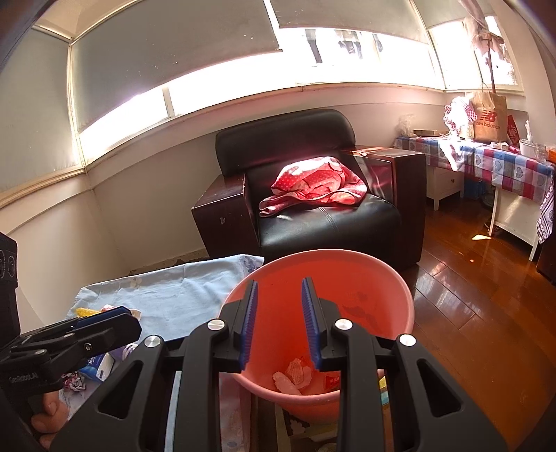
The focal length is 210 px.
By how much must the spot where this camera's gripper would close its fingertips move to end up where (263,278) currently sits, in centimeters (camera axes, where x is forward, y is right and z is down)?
(17.8, -2.3, 3.5)

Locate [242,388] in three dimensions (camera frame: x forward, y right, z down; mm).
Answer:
(191, -42, 181)

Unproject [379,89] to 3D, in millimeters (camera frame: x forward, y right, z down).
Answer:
(1222, 759, -1053)

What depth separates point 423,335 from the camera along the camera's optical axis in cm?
56.6

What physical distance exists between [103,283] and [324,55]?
1775 millimetres

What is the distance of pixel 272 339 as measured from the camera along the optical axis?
296 millimetres

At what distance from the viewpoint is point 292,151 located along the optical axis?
44.22 inches

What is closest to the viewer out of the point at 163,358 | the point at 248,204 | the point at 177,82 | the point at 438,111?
the point at 163,358

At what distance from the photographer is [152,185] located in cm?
121.2

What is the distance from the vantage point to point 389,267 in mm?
235

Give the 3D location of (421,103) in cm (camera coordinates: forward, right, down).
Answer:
(131.6, 124.3, -109.9)

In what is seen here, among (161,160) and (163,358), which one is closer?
(163,358)

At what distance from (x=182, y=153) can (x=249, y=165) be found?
0.463 meters

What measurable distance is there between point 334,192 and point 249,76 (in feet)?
3.218

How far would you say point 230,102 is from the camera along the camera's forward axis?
3.577ft

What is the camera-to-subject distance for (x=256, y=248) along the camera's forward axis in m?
0.722

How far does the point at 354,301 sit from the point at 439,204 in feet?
5.101

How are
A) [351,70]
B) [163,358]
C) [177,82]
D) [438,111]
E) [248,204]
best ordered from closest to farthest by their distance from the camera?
[163,358] → [248,204] → [177,82] → [351,70] → [438,111]

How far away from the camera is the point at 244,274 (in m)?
0.374

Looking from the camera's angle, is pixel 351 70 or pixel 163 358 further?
pixel 351 70

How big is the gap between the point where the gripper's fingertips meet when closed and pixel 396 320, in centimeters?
16.9

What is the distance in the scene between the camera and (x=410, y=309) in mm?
171

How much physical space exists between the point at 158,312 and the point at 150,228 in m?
1.232

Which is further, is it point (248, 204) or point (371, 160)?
point (371, 160)

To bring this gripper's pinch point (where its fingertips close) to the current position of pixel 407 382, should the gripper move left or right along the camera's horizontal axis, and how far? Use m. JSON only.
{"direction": "right", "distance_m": 0.039}

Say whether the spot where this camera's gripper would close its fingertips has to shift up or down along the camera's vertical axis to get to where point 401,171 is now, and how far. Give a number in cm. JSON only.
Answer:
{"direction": "up", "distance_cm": 25.1}

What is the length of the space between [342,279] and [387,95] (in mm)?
1634
